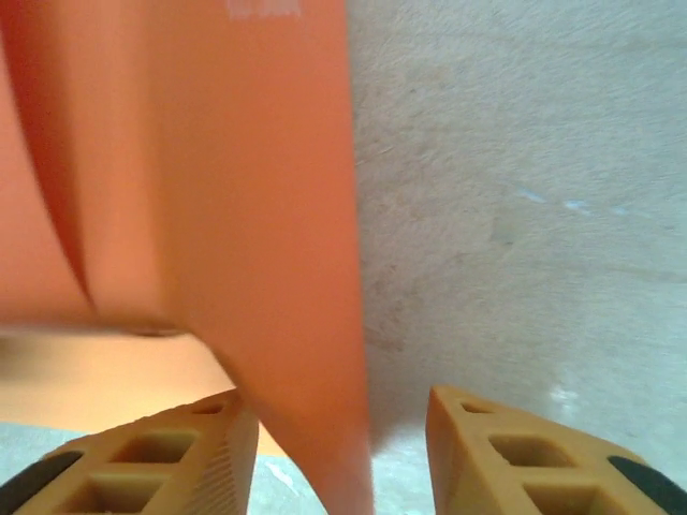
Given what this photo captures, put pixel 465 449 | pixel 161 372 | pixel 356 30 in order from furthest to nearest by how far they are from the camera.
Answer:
1. pixel 161 372
2. pixel 356 30
3. pixel 465 449

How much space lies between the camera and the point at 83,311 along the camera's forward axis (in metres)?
0.108

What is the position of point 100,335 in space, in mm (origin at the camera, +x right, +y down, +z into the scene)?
(-64, 21, 112)

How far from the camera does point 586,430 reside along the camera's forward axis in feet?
0.315

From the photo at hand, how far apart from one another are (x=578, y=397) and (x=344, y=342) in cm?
5.4

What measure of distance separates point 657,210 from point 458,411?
0.188 feet

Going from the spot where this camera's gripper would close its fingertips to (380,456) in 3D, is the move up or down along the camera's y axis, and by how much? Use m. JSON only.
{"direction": "down", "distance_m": 0.019}

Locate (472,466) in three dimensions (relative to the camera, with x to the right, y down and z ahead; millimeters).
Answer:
(21, 34, 67)

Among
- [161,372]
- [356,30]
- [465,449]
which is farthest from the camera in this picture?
[161,372]

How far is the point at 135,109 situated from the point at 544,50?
90mm

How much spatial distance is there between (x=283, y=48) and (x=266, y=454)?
0.343ft

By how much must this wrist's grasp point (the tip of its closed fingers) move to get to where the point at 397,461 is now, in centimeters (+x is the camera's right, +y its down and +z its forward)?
(1.4, 2.0, 1.5)

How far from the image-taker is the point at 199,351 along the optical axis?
0.107 meters

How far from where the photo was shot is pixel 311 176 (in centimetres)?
9.0

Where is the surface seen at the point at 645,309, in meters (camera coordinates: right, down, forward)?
(0.065, 0.012, 0.089)

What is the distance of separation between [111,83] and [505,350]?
4.35 inches

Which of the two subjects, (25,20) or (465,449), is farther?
(25,20)

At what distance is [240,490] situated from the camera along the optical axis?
8.6 centimetres

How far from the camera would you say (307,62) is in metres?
0.087

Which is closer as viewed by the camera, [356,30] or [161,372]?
[356,30]

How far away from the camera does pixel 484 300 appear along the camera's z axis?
0.316 feet

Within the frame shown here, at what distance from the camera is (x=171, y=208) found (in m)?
0.097

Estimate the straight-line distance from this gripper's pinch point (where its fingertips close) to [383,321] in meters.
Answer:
0.022

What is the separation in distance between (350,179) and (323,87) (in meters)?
0.020

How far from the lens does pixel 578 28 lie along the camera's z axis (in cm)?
8.3

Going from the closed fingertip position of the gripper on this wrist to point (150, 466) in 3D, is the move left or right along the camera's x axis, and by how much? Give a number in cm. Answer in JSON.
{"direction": "left", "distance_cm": 2.9}
